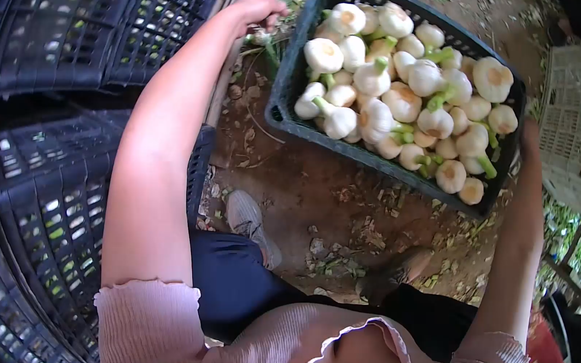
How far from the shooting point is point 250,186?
1.953 feet

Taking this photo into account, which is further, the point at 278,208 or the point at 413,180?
the point at 278,208

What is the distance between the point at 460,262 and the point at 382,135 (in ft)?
2.00

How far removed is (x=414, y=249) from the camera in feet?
1.86

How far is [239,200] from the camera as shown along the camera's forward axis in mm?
578

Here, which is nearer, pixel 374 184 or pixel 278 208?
pixel 374 184

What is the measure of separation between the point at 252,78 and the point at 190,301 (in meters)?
0.52

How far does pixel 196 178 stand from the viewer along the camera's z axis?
480 mm

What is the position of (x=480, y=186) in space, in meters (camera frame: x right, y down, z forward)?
(0.329, 0.010, 0.287)

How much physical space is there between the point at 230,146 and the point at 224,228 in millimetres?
271

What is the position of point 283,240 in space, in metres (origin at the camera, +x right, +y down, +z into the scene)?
(-0.020, 0.169, 0.627)

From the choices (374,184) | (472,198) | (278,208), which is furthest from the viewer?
(278,208)

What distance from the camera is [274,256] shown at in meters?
0.60

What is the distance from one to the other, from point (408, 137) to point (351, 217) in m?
0.32

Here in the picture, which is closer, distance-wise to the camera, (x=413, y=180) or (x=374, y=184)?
(x=413, y=180)

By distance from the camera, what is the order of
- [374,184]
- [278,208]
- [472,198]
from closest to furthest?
[472,198], [374,184], [278,208]

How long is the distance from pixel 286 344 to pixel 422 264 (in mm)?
531

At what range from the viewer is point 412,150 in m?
0.34

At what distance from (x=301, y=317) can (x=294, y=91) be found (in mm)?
331

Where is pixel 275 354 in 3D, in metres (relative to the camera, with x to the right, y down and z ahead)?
(-0.014, 0.155, 0.157)

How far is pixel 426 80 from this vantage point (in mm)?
255

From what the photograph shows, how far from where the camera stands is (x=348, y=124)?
0.30 m

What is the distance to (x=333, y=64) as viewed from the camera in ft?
0.96
